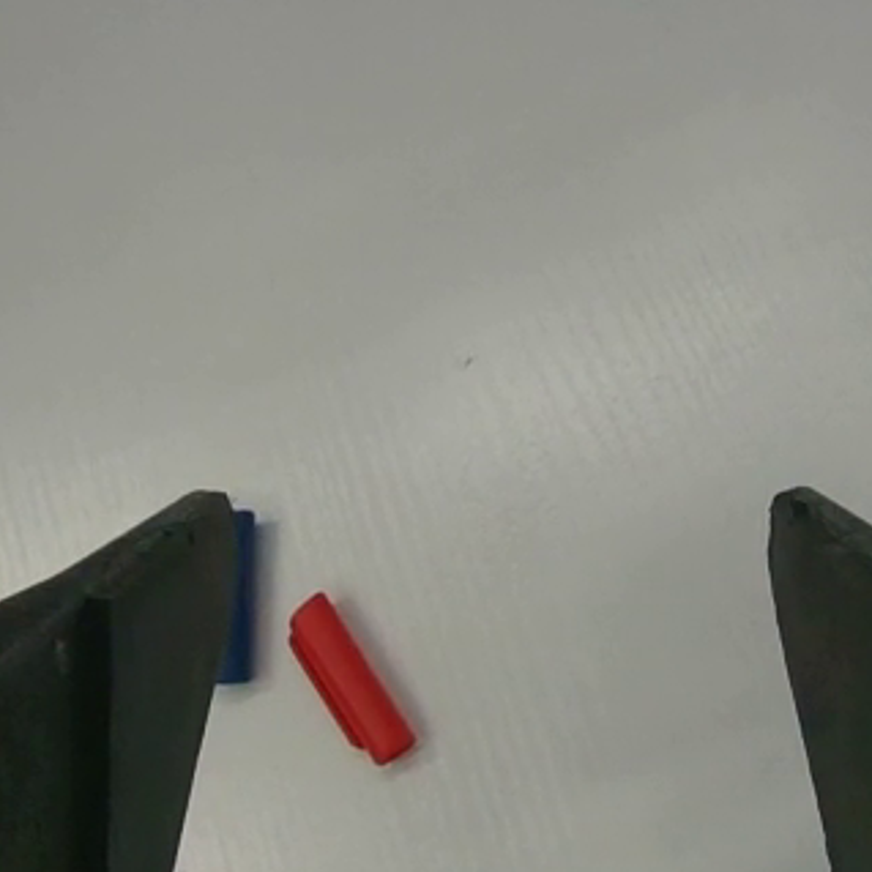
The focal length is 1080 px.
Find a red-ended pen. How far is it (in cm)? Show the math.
Pixel: (321, 643)
Opposite edges: (300, 607), (394, 758)
Size in pixels = √((394 − 300)² + (758 − 607)²) = 178 px
Actual size ≈ 4.1 cm
Depth = focal length × actual size ÷ size in pixels = 1080 × 4.1 ÷ 178 = 24.9 cm
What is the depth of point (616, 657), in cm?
25.2
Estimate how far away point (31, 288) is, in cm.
30.5
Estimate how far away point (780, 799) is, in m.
0.24
